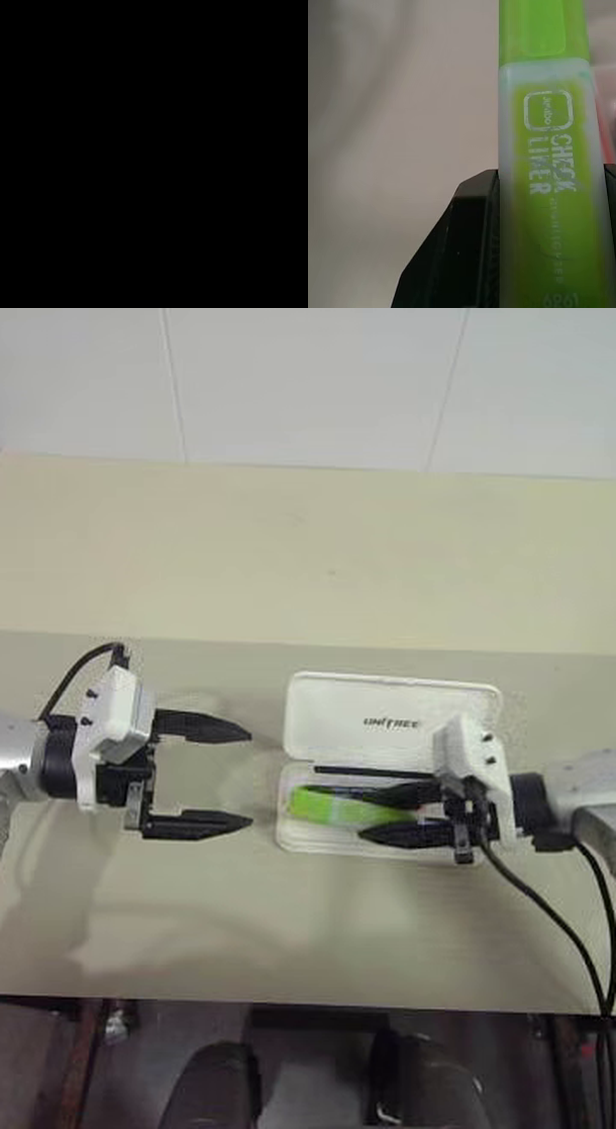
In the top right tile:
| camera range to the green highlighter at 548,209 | 83 mm |
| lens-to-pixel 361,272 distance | 159 mm |
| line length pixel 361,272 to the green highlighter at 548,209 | 101 mm |
